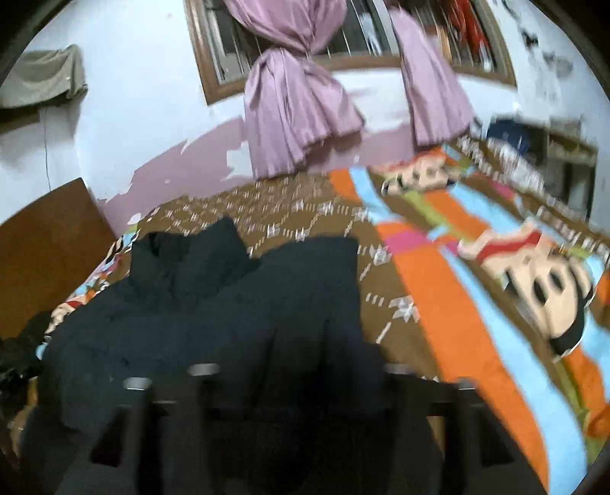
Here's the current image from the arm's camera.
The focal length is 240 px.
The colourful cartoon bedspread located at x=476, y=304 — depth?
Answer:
around 19 centimeters
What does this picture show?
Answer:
It shows a dark piece of cloth on a bed with a colourful cartoon-patterned cover, beneath a window with curtains.
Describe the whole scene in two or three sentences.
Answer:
A bed with a brown, orange and blue patterned cover stands in a room with worn white and purple walls, and a dark piece of clothing or cloth lies on it near the camera. Above the bed is a wood-framed window with knotted pinkish-purple fabric hanging in front of it. Dark gripper parts show along the bottom of the view.
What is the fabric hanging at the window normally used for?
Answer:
It is normally used to cover the window for privacy and to block light.
